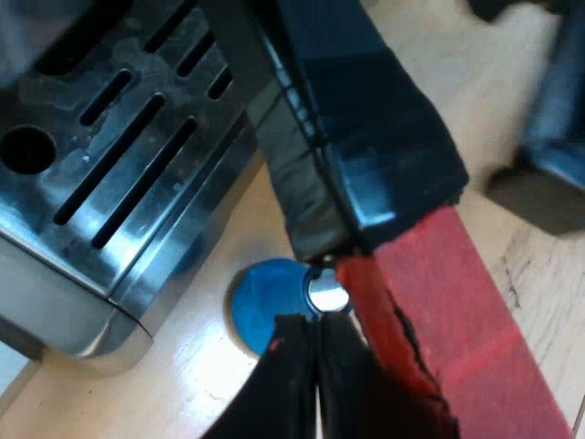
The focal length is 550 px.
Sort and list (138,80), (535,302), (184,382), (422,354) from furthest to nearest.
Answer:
(535,302) → (184,382) → (138,80) → (422,354)

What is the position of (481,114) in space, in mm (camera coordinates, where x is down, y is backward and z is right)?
(-76, -358, 116)

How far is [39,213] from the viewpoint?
0.194 meters

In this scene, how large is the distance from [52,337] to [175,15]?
138 mm

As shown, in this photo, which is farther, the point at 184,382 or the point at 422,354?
the point at 184,382

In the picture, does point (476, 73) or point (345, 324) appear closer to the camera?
point (345, 324)

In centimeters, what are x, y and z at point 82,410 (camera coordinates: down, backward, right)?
(7.4, -23.5, -9.1)

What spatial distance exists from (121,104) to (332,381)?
16.4 centimetres

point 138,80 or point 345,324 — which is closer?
point 345,324

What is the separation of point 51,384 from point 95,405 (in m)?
0.020

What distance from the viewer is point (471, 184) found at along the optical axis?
0.340 m

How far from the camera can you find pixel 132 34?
224mm

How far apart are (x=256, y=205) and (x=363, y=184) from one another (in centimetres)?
20.0

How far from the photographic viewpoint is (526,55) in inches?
15.27

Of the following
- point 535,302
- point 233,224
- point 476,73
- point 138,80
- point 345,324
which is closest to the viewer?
point 345,324

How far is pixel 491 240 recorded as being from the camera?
336 millimetres

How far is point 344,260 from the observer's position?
0.300 feet

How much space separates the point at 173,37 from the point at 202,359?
0.466 ft

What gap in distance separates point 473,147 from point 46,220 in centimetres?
25.5

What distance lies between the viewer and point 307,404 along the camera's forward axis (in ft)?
0.303

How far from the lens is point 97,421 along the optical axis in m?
0.236

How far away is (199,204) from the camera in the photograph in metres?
0.219

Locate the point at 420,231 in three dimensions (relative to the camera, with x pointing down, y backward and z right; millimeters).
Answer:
(0, -89, 19)
